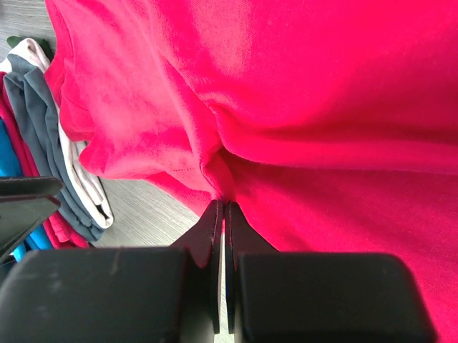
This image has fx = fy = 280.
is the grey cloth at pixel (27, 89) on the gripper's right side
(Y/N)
N
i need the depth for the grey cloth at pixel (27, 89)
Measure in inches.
11 inches
